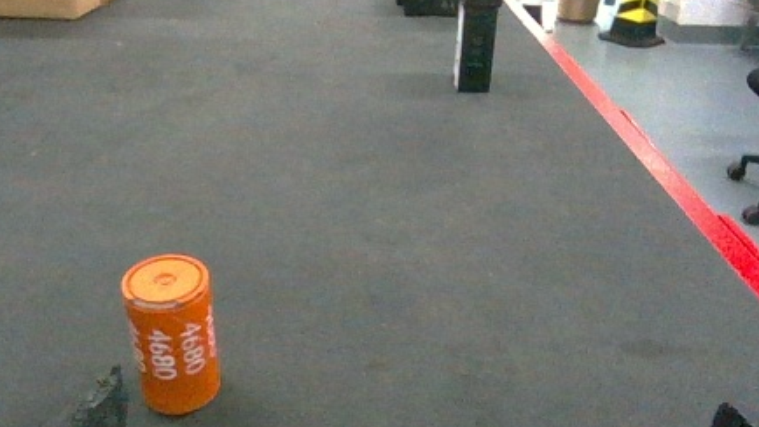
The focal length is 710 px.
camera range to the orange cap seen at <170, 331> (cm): 37
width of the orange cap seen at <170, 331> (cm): 4
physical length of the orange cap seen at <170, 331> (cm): 9
